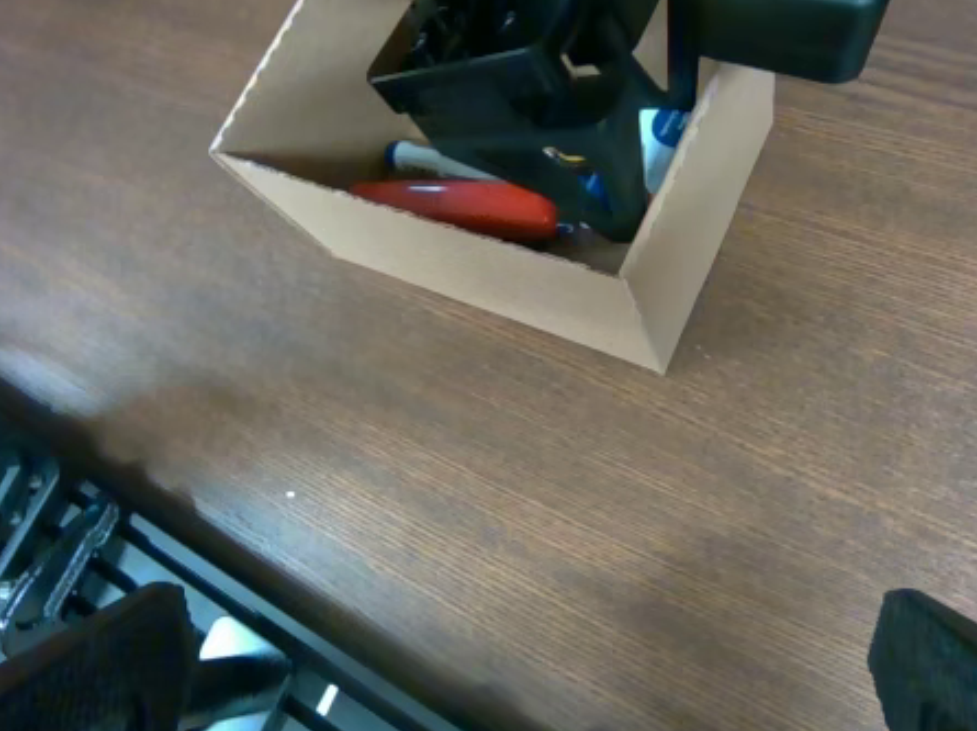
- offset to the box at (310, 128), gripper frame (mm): 107 to the left, 31 up, 273 forward
